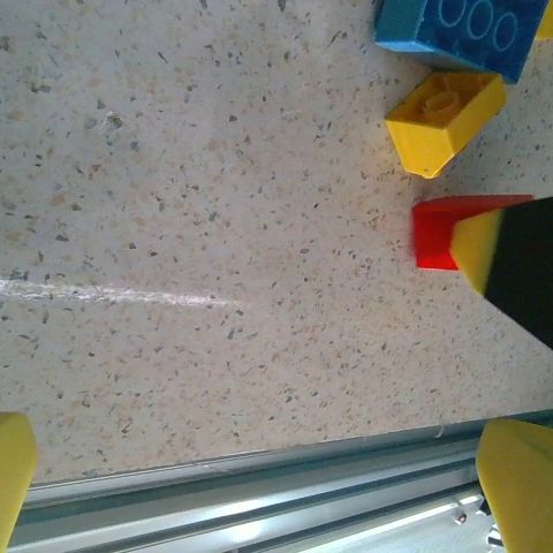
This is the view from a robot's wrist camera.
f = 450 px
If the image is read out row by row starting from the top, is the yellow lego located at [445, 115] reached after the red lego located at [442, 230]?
No.

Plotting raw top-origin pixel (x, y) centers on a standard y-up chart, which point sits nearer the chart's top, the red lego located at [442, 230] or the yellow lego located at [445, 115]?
The red lego.

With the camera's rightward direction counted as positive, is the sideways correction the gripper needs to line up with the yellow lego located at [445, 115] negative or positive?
Positive.

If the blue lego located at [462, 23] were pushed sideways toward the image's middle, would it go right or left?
Left.

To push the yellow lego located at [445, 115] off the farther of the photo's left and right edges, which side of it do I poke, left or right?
Right.

